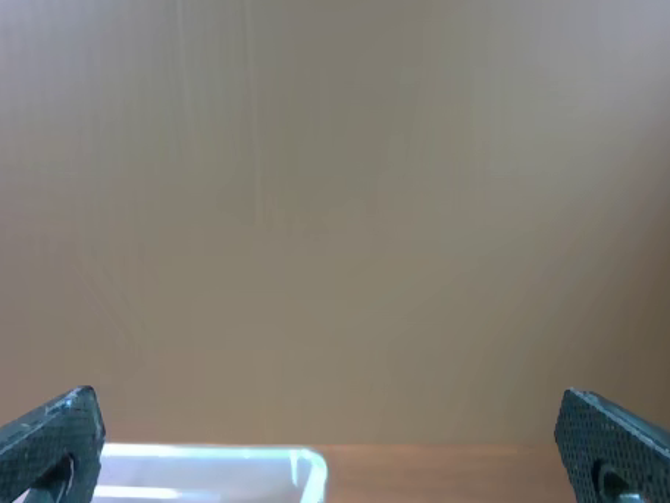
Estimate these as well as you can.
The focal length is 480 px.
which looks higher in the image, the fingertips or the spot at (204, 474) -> In the image, the fingertips appear higher than the spot at (204, 474).
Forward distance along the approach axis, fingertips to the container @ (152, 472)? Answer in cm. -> Around 22.0 cm forward.
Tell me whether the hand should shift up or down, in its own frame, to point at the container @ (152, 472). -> Go down.
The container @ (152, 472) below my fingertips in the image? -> Yes.
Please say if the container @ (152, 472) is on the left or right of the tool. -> Left, no doubt.
